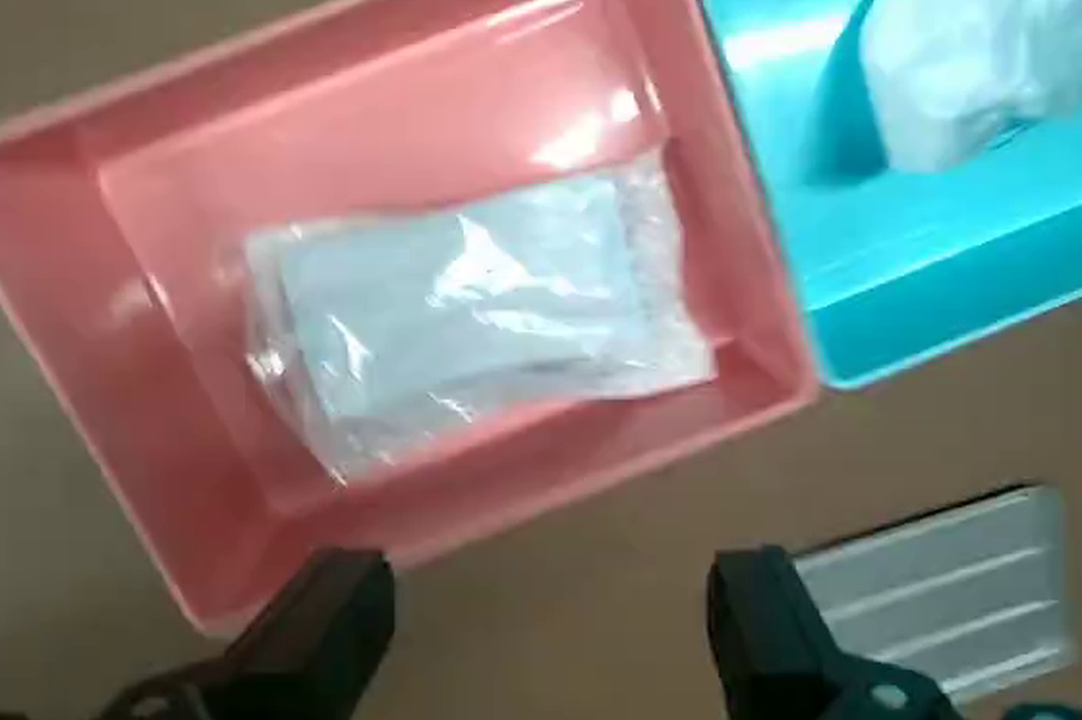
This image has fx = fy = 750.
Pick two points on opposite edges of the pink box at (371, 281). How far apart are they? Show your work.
Real size ≈ 32.2 cm
Edge pixels: (62, 399), (741, 141)
Size in pixels = √((741 - 62)² + (399 - 141)²) = 726 px
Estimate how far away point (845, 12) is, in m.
0.42
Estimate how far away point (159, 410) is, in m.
0.38
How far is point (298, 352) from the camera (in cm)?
39.0
